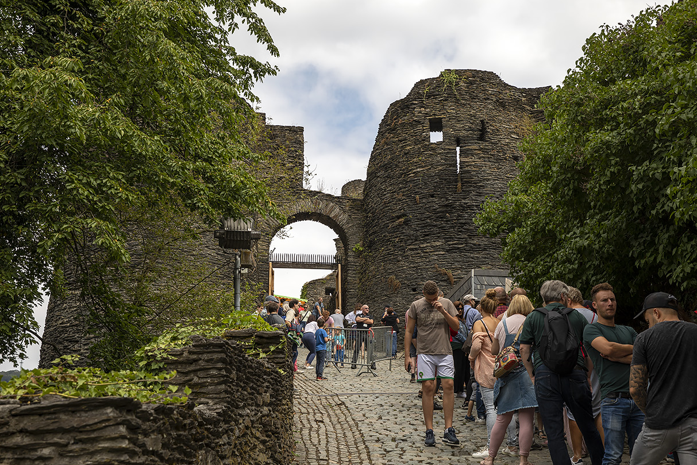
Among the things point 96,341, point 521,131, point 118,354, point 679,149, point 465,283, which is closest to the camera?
point 679,149

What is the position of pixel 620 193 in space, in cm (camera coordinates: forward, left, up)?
(809, -365, 52)

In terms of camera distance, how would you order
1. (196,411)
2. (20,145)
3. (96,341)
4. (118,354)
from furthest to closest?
(96,341)
(118,354)
(20,145)
(196,411)

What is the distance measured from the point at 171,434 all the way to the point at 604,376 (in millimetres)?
3319

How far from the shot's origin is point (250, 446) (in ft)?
16.2

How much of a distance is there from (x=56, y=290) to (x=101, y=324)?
2051 mm

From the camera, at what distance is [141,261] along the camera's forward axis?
707 inches

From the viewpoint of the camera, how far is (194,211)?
10242mm

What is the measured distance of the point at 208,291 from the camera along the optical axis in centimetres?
1540

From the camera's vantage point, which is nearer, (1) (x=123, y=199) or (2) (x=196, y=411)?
(2) (x=196, y=411)

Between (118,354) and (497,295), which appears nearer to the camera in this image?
(497,295)

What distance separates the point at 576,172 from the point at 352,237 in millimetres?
19550

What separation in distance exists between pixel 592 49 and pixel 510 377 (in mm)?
7149

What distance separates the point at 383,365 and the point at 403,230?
354 inches

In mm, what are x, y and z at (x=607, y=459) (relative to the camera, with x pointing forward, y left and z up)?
(4465, -1931, -1695)

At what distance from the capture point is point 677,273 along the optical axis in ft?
22.7

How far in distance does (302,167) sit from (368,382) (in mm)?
15514

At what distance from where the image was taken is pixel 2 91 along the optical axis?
7.23 meters

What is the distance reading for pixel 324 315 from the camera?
18375 millimetres

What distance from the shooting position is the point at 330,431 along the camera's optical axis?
8.45m

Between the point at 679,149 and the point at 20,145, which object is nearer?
the point at 679,149

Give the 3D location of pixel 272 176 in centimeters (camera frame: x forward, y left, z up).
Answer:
(2149, 272, 200)

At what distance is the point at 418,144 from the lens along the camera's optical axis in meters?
25.3
